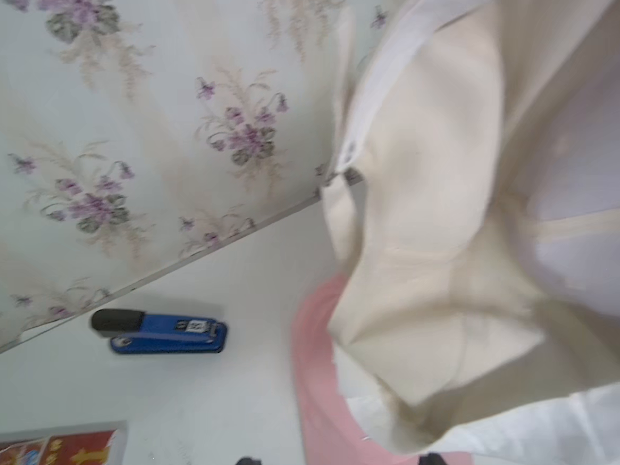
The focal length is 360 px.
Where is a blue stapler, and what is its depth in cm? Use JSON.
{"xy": [163, 332], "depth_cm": 42.4}
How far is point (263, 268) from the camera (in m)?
0.508
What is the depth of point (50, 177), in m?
0.411
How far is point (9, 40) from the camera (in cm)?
32.3
